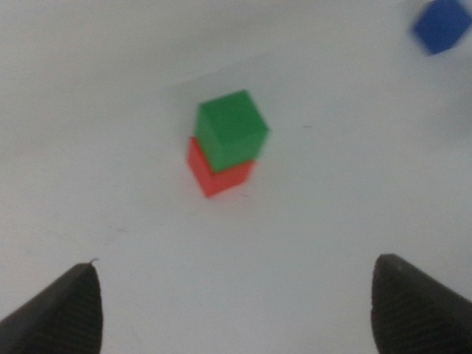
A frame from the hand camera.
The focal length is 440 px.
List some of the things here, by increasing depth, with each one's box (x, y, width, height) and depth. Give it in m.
green cube: [195, 90, 73, 82]; 0.386 m
red cube: [188, 137, 67, 61]; 0.437 m

